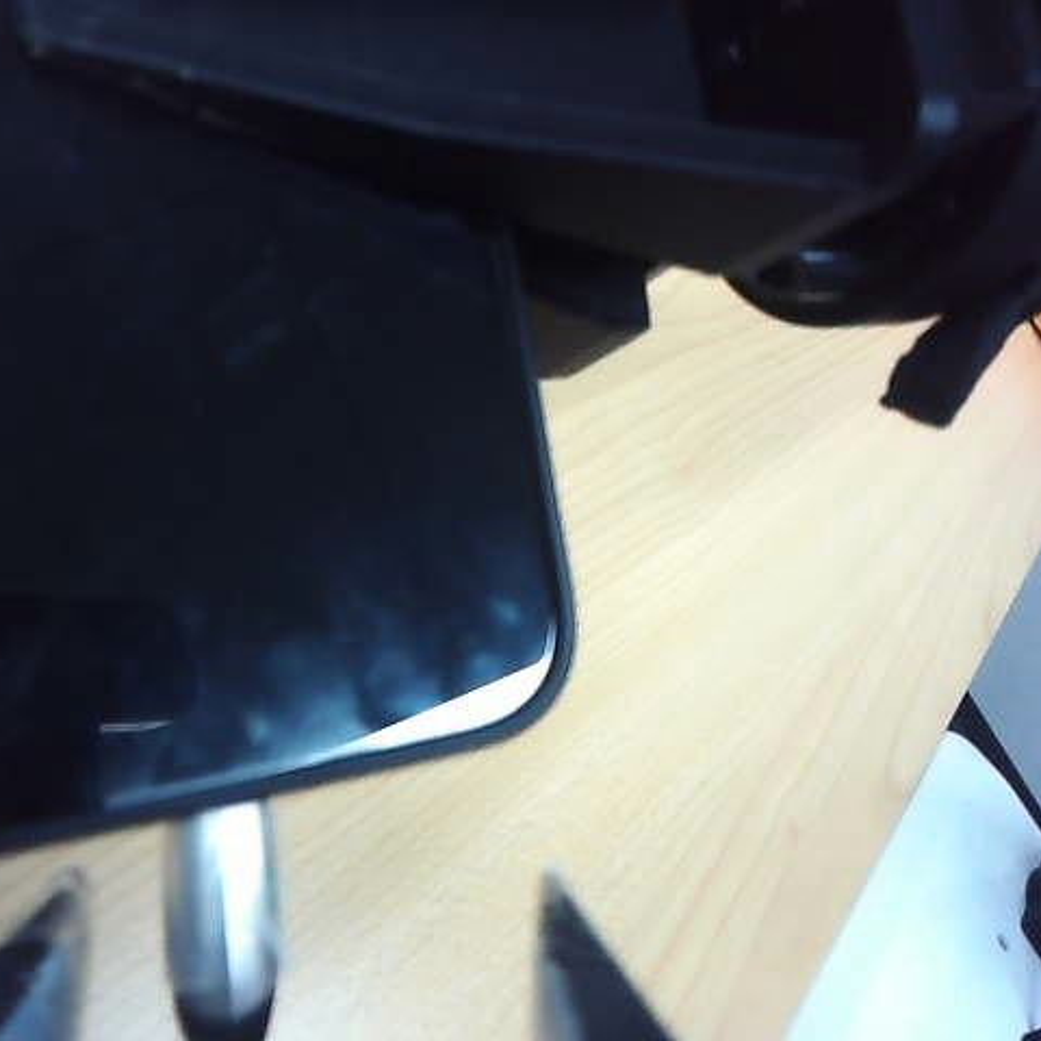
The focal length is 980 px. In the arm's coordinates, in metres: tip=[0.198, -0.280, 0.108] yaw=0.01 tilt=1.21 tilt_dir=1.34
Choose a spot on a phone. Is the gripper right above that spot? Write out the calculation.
Phone: pixel (124, 413)
Going straight down, the gripper lands at: (301, 918)
Offset right in the picture ≈ -0.031 m
Offset up in the picture ≈ 0.038 m
Picture right, in the arm's axes = (cos(yaw), sin(yaw)) = (cos(0.01), sin(0.01)) = (1.000, 0.010)
Picture up, in the arm's axes = (-sin(yaw), cos(yaw)) = (-0.010, 1.000)
Move = offset right × picture right + offset up × picture up = -0.031 × (1.000, 0.010) + 0.038 × (-0.010, 1.000) = (-0.031, 0.038) m
Target = tip + move = (0.198, -0.280) + (-0.031, 0.038) = (0.167, -0.242) m
Length of the move = √((-0.031)² + 0.038²) = 0.049 m
Lined up (within 0.02 m)? 0.049 ≥ 0.02, so no
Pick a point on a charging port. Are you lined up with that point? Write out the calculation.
Charging port: pixel (198, 797)
Going straight down, the gripper lands at: (301, 918)
Offset right in the picture ≈ -0.013 m
Offset up in the picture ≈ 0.008 m
Picture right, in the arm's axes = (cos(yaw), sin(yaw)) = (cos(0.01), sin(0.01)) = (1.000, 0.010)
Picture up, in the arm's axes = (-sin(yaw), cos(yaw)) = (-0.010, 1.000)
Move = offset right × picture right + offset up × picture up = -0.013 × (1.000, 0.010) + 0.008 × (-0.010, 1.000) = (-0.013, 0.008) m
Target = tip + move = (0.198, -0.280) + (-0.013, 0.008) = (0.185, -0.272) m
Length of the move = √((-0.013)² + 0.008²) = 0.015 m
Lined up (within 0.02 m)? 0.015 < 0.02, so yes
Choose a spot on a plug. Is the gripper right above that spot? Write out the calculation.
Plug: pixel (226, 914)
Going straight down, the gripper lands at: (301, 918)
Offset right in the picture ≈ -0.008 m
Offset up in the picture ≈ -0.001 m
Picture right, in the arm's axes = (cos(yaw), sin(yaw)) = (cos(0.01), sin(0.01)) = (1.000, 0.010)
Picture up, in the arm's axes = (-sin(yaw), cos(yaw)) = (-0.010, 1.000)
Move = offset right × picture right + offset up × picture up = -0.008 × (1.000, 0.010) + (-0.001) × (-0.010, 1.000) = (-0.008, -0.001) m
Target = tip + move = (0.198, -0.280) + (-0.008, -0.001) = (0.190, -0.281) m
Length of the move = √((-0.008)² + (-0.001)²) = 0.008 m
Lined up (within 0.02 m)? 0.008 < 0.02, so yes
